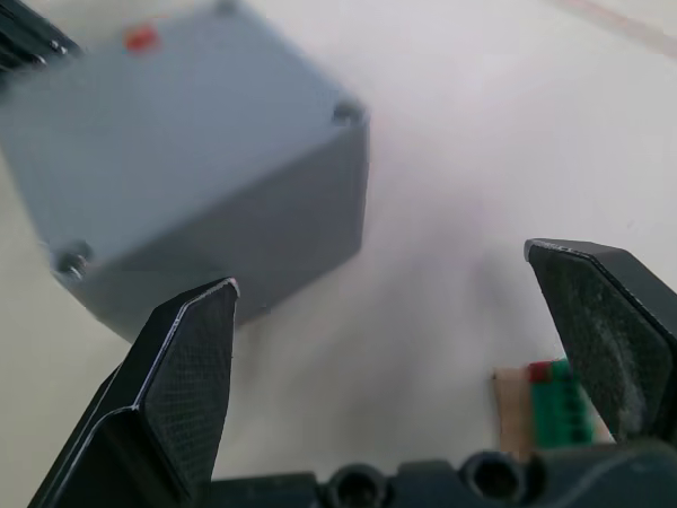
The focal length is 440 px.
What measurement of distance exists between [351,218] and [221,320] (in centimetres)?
4.8

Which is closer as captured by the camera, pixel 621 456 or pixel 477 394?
pixel 621 456

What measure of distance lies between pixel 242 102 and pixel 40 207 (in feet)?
0.163

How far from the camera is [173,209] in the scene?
0.289ft

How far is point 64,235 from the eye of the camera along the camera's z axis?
86 millimetres

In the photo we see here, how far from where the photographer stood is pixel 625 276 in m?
0.073

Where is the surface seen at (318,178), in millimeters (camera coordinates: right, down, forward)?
(-5, -18, 103)

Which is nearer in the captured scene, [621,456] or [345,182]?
[621,456]

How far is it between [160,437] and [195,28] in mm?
109

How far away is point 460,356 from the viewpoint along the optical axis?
0.130 meters

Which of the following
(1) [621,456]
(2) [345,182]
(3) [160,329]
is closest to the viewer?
(1) [621,456]

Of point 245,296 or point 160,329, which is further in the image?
point 245,296

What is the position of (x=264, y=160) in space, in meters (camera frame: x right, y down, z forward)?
(-0.016, -0.020, 0.094)

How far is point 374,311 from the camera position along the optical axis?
5.37 inches

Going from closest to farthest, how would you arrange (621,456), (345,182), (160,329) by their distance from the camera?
(621,456) < (160,329) < (345,182)

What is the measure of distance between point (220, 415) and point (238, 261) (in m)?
0.036

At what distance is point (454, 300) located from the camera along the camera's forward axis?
13.9cm

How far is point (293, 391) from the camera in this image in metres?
0.121

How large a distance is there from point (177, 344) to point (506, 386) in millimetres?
89

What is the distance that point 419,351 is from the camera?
0.428ft

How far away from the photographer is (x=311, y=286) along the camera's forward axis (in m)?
0.139

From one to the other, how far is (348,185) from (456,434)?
7.2cm

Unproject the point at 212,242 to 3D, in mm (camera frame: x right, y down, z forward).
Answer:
(-27, -3, 95)
